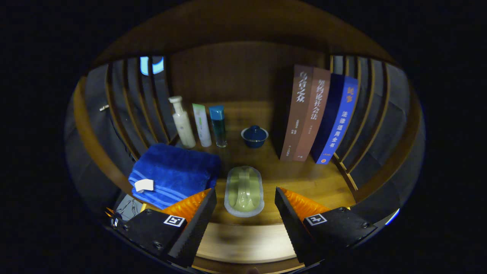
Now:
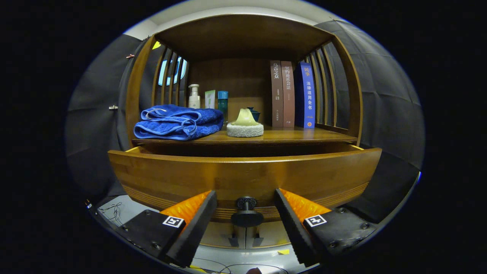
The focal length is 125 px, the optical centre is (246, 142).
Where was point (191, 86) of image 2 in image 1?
[171, 102]
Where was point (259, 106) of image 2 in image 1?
[267, 114]
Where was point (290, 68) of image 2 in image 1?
[327, 83]
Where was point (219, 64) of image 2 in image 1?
[209, 52]
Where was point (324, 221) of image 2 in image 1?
on the gripper
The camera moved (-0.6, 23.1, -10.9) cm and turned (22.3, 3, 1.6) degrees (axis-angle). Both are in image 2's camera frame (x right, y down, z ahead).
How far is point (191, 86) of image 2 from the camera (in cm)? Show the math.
Same point in image 1: (171, 102)
Lens distortion: too large to triangulate
Depth by eye ≈ 38.7 cm
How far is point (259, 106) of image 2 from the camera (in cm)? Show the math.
Same point in image 1: (267, 114)
Lens distortion: too large to triangulate
Depth by eye ≈ 52.2 cm
